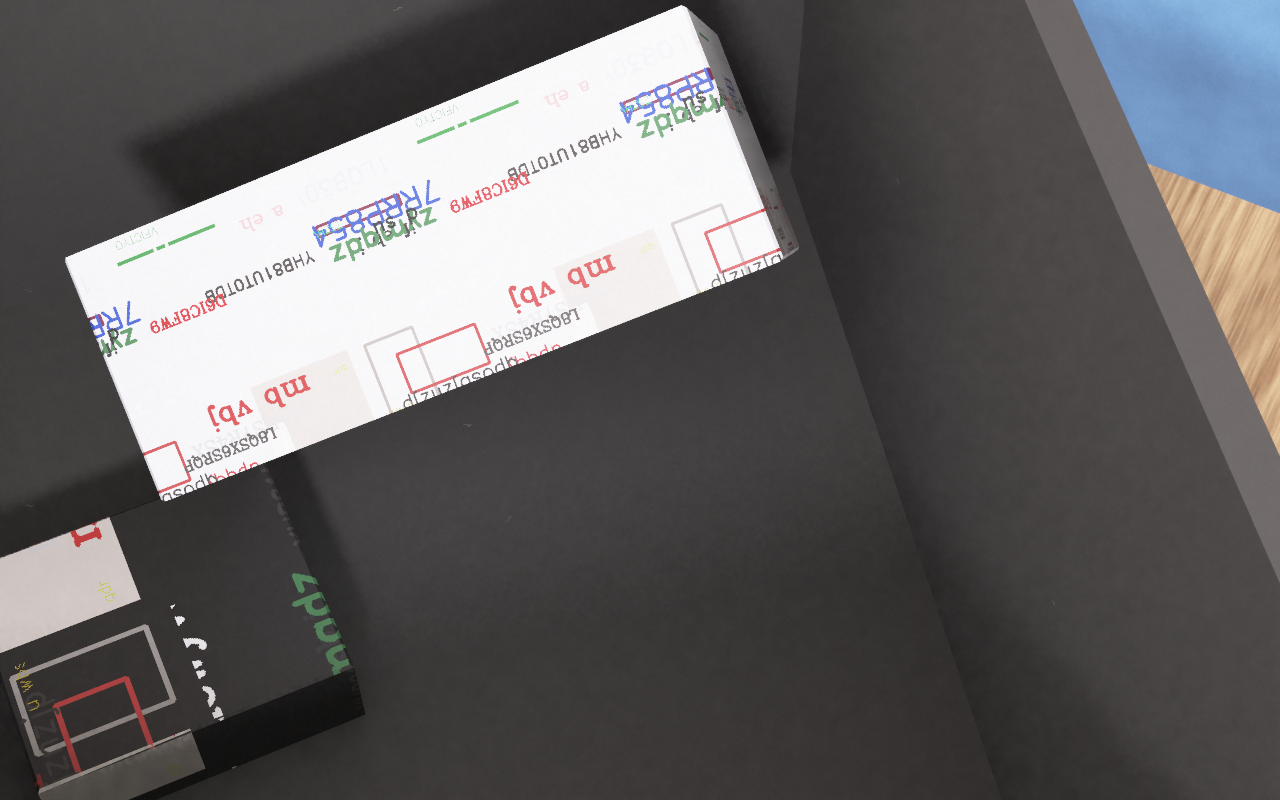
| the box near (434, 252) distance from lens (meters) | 0.520 |
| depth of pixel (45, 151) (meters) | 0.625 |
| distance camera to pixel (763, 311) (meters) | 0.675 |
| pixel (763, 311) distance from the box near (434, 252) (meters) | 0.177 |
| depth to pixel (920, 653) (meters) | 0.609 |
